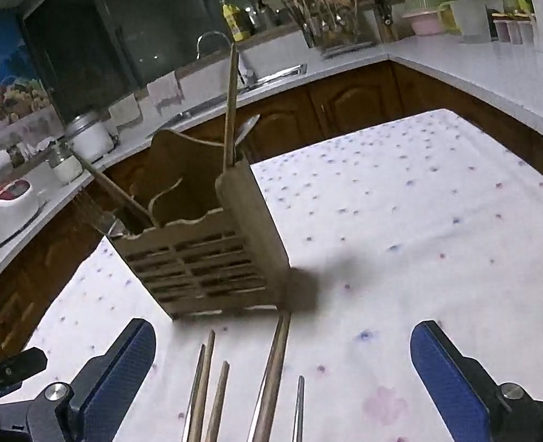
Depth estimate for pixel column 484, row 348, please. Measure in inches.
7.3 in.
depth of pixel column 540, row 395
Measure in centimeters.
13.4 cm.
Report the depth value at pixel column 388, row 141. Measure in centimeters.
53.3 cm.
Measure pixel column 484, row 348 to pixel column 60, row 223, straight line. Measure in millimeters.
1447 mm.
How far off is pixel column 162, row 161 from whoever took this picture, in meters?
0.317 m.
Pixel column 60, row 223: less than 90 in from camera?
Yep.
